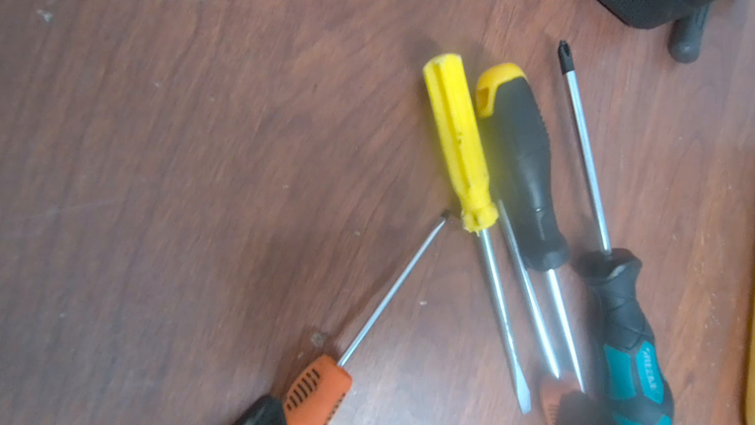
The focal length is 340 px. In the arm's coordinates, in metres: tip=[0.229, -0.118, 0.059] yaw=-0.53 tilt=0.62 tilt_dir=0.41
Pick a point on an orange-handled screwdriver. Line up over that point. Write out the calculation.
Orange-handled screwdriver: pixel (314, 387)
Spot straight below the gripper: (377, 340)
Error right in the image ≈ -0.027 m
Error up in the image ≈ -0.008 m
Image right, in the arm's axes = (cos(yaw), sin(yaw)) = (cos(-0.53), sin(-0.53)) = (0.863, -0.506)
Image up, in the arm's axes = (-sin(yaw), cos(yaw)) = (0.506, 0.863)
Move = error right × image right + error up × image up = -0.027 × (0.863, -0.506) + (-0.008) × (0.506, 0.863) = (-0.027, 0.007) m
Target = tip + move = (0.229, -0.118) + (-0.027, 0.007) = (0.202, -0.111) m
Length of the move = √((-0.027)² + 0.007²) = 0.028 m
Lined up before the move (within 0.02 m)? 0.028 ≥ 0.02, so no
